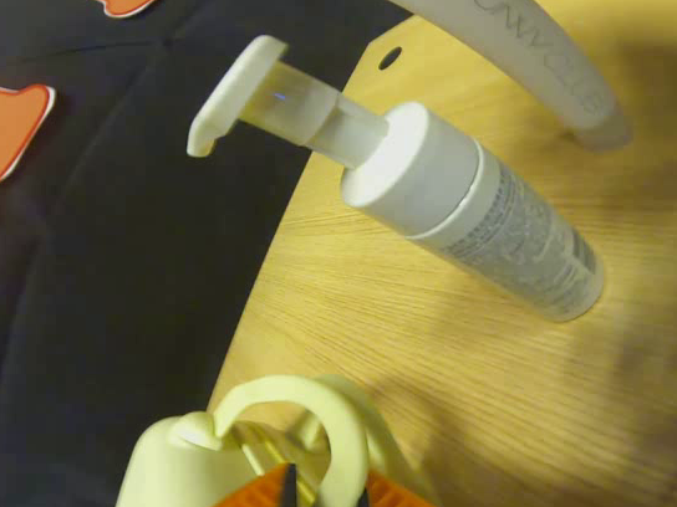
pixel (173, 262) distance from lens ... 52 centimeters.
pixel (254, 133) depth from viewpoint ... 59 centimeters.
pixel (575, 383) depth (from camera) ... 17 centimeters.
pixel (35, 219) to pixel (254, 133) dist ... 35 centimeters.
